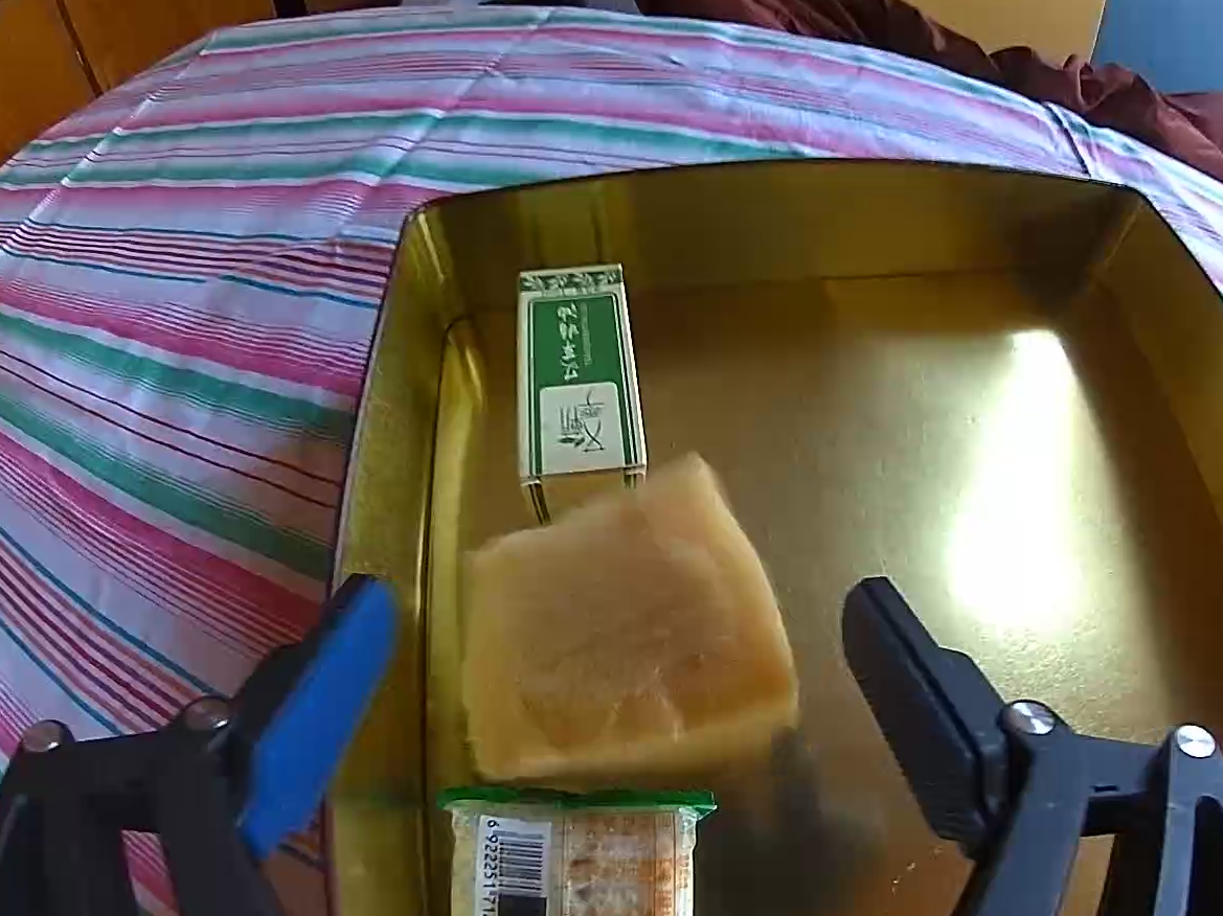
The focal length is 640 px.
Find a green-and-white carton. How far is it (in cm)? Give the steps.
Pixel: (576, 372)
Edge pixels: (518, 398), (636, 386)
Apparent span = sqrt((636 - 518)**2 + (398 - 386)**2) = 119 px
Actual span ~ 3.1 cm
Depth = focal length * actual span / apparent span = 640 * 3.1 / 119 = 16.7 cm
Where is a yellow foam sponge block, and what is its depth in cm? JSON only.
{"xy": [623, 632], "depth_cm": 12.6}
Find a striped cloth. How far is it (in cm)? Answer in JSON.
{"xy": [88, 457], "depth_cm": 19.6}
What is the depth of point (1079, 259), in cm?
21.4
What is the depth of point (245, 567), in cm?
17.2
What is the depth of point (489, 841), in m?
0.11
